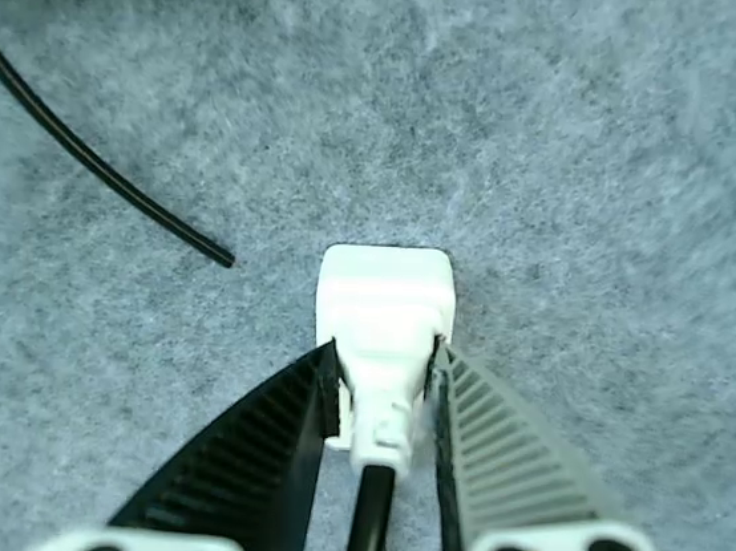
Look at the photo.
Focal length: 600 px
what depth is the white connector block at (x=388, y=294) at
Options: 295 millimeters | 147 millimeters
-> 147 millimeters
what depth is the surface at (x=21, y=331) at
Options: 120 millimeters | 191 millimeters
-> 191 millimeters
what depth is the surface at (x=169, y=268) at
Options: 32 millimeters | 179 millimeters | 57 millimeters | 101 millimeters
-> 179 millimeters
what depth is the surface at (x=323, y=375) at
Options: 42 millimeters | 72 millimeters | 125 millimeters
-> 125 millimeters
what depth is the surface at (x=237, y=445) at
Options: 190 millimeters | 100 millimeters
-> 100 millimeters
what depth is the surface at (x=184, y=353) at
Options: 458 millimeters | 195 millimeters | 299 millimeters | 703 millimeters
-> 195 millimeters
